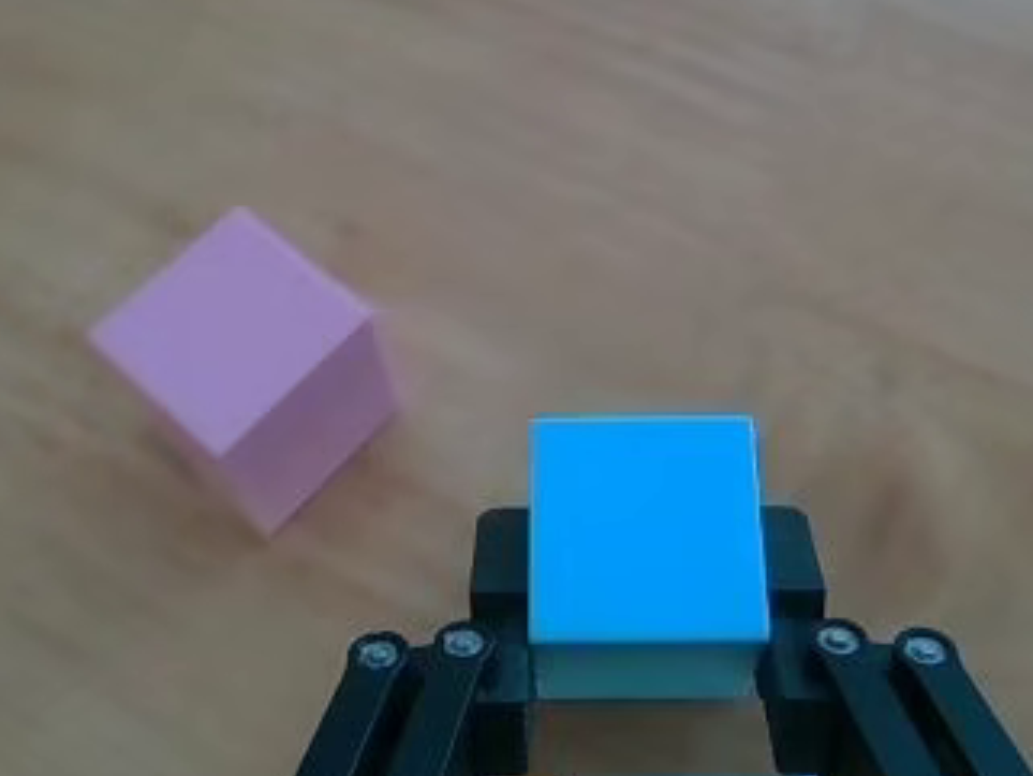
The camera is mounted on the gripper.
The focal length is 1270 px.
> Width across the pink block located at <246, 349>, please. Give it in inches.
1.6 in
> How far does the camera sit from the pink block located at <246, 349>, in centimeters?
18.1 cm
